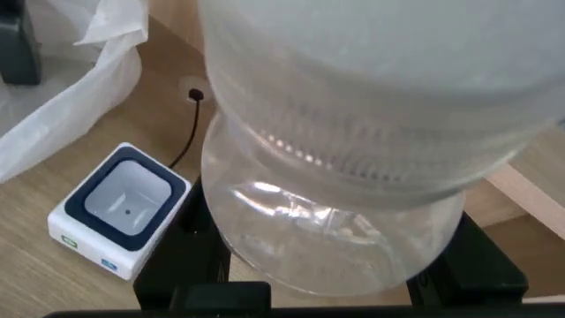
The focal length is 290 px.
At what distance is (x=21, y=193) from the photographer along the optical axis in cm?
30.2

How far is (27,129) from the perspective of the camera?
0.238 metres

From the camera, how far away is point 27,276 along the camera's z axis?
274 millimetres

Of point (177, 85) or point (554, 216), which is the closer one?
point (554, 216)

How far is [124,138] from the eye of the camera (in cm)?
37.2

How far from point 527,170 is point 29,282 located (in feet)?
1.545

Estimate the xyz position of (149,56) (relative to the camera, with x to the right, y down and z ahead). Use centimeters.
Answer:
(-20.1, -15.4, 44.4)

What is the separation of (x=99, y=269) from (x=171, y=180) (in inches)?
4.61

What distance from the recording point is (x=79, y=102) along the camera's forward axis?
26.4 centimetres

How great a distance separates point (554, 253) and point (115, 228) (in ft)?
1.829

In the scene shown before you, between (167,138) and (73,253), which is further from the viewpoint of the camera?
(167,138)

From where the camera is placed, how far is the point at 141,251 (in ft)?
0.889

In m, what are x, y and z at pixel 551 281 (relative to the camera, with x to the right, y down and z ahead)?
(0.366, 0.168, 0.387)

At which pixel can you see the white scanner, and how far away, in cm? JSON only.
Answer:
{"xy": [119, 208], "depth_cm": 27.9}

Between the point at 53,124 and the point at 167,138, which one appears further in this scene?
the point at 167,138

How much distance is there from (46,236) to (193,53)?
0.328 m

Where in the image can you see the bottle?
(353, 177)

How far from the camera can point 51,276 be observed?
0.281m

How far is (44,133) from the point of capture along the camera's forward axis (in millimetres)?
245
